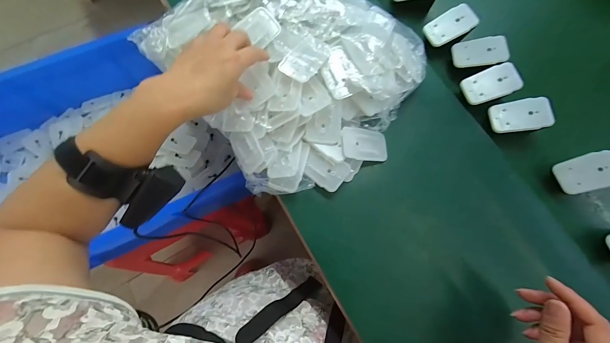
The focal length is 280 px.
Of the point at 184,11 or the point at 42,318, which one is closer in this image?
the point at 42,318

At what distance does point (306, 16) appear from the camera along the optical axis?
382mm

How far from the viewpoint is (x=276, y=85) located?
1.194 ft

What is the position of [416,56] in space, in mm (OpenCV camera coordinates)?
(155, -159, 390)

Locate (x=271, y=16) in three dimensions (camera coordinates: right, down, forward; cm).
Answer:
(-4.5, -21.0, 38.3)

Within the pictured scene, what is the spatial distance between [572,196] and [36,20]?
72.72 inches

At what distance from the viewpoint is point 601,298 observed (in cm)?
33.8

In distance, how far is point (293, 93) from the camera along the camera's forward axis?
35.4cm

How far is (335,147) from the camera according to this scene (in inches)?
14.64

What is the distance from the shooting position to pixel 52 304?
0.17 metres

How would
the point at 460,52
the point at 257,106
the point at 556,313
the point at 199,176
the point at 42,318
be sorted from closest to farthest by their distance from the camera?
1. the point at 42,318
2. the point at 556,313
3. the point at 257,106
4. the point at 460,52
5. the point at 199,176

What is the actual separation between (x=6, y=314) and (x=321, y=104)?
1.063 feet

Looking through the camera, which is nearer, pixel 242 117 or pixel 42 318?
pixel 42 318

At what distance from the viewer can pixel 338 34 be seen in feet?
1.22

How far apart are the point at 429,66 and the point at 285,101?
0.817ft

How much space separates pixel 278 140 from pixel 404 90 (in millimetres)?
180

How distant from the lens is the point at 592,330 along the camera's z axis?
0.24 meters

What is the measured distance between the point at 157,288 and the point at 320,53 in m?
0.99

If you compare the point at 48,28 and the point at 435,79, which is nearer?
the point at 435,79

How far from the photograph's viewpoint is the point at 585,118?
0.75 meters

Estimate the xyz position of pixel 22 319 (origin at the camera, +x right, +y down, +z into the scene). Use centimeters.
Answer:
(-16.2, 8.5, 16.2)

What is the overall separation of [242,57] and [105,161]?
0.536 feet

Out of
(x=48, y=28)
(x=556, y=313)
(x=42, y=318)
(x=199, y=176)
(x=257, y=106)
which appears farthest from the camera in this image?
(x=48, y=28)
